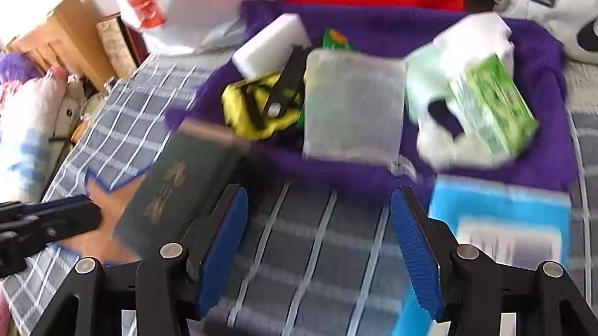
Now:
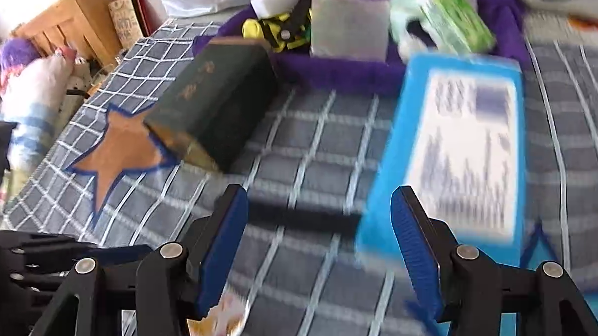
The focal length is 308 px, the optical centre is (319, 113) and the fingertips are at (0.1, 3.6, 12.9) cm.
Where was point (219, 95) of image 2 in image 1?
[195, 209]
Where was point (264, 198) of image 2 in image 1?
[254, 330]
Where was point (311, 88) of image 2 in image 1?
[307, 186]
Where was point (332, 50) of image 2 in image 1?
[331, 144]
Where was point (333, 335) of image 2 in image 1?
out of view
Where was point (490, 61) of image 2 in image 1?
[534, 195]
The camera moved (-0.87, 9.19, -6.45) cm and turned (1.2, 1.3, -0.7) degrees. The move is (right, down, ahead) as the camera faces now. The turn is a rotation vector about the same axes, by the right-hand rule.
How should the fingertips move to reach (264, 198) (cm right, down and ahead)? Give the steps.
In image 1: (254, 330)
Lens distortion: too large to triangulate
Depth by eye: about 24.0 cm
Right of the camera: about -4.5 cm
Down from the camera: about 6.9 cm
Offset = (right, down, depth) - fingertips = (-4.5, 6.9, 24.0) - (0.1, 3.6, 12.9) = (-4.6, 3.3, 11.1) cm
Is that point where the fingertips would close? no
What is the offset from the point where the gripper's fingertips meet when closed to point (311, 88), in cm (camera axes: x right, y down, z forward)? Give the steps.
In image 1: (307, 186)
Lens distortion: small
With the camera's turn undone = (307, 186) rotated by (-1.2, -1.3, 0.7) degrees = (299, 193)
Disparity in y = 193 - 88 = 105 px
Pixels from centre = 193 - 113 = 80 px
Depth = (focal length * move down - pixels from centre * move ahead) / disparity = (308 * 9.19 - 80 * (-6.45)) / 105 = (2830.52 - (-516)) / 105 = 3346.52 / 105 = 31.9 cm
Right of the camera = (x - centre x) * depth / focal length = (311 - 319) * 31.9 / 308 = -0.8 cm
Down from the camera = (y - centre y) * depth / focal length = (88 - 113) * 31.9 / 308 = -2.6 cm
Offset = (right, down, depth) - fingertips = (-0.8, -2.6, 31.9) - (0.1, 3.6, 12.9) = (-0.9, -6.2, 19.0) cm
Is that point where the fingertips would close? no
